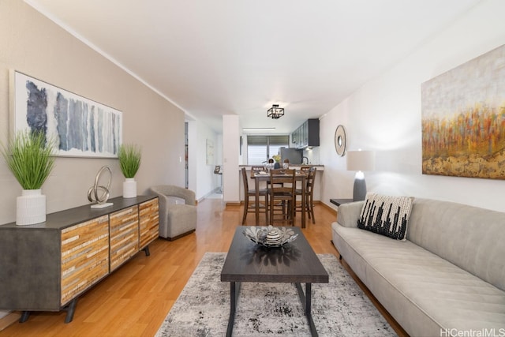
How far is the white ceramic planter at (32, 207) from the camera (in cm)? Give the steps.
Edges: (30, 189), (30, 225)
Actual span ≈ 24.8 cm
Apparent span = 225 − 189 = 36 px
Focal length ≈ 210 px
Depth = focal length × actual span / apparent span = 210 × 24.8 / 36 = 144.7 cm
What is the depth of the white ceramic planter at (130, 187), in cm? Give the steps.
Edges: (129, 178), (129, 198)
Actual span ≈ 25.1 cm
Apparent span = 198 − 178 = 20 px
Depth = focal length × actual span / apparent span = 210 × 25.1 / 20 = 263.6 cm
